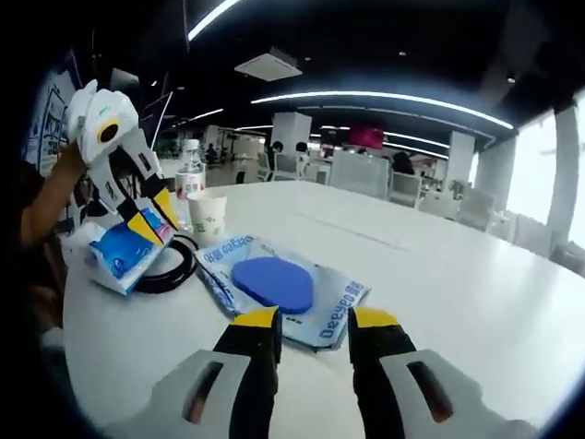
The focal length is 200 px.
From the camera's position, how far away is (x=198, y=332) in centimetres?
15.4

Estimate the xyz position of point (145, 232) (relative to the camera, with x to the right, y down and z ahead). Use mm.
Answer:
(-183, 16, 191)

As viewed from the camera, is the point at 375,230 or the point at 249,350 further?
the point at 375,230

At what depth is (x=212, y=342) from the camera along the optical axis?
146mm

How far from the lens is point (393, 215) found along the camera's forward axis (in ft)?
2.180

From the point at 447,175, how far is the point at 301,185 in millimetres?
4745

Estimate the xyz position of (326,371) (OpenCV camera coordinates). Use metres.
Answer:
(0.025, 0.131, 0.130)

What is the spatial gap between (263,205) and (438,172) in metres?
5.004

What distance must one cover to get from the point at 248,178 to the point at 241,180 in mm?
183

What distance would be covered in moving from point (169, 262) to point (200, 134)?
5.644 meters

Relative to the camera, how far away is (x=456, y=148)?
3.429m

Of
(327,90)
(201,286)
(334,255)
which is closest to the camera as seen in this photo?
(201,286)

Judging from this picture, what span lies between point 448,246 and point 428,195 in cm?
242.5

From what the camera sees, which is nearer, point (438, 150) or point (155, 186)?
point (155, 186)

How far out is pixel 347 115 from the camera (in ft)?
14.783

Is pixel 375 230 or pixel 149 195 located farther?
pixel 375 230

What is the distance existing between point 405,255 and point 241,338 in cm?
38.2

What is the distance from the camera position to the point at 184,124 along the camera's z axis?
4.420 meters

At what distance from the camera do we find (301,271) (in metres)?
0.241

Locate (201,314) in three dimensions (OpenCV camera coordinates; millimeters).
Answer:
(-100, 101, 176)

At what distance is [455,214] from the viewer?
77.69 inches

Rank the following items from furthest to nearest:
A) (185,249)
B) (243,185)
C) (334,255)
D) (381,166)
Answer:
(381,166), (243,185), (334,255), (185,249)

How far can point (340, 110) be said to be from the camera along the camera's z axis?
451.2 centimetres
